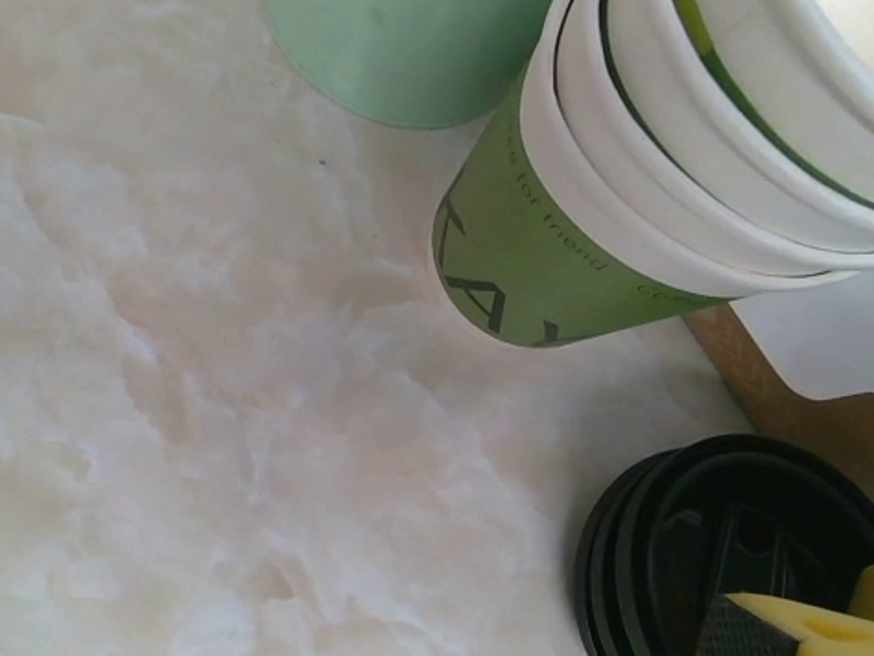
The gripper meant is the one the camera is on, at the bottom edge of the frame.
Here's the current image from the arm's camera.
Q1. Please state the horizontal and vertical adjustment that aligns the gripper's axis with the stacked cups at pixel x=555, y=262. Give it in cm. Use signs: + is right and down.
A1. +4.9, -1.8

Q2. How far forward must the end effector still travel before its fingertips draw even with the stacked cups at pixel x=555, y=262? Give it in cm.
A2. 9.4

